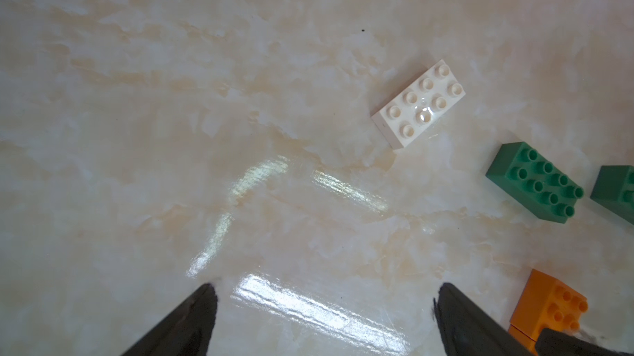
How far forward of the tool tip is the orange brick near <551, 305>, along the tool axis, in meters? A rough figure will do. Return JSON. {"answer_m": 0.05}
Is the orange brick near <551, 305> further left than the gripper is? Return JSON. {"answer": false}
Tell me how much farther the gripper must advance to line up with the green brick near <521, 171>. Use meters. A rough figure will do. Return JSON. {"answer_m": 0.09}
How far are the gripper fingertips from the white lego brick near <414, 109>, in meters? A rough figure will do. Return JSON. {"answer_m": 0.13}
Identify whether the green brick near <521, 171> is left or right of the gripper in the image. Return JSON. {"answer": "right"}
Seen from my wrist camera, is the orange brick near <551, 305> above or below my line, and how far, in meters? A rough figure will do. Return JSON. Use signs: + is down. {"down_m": 0.09}
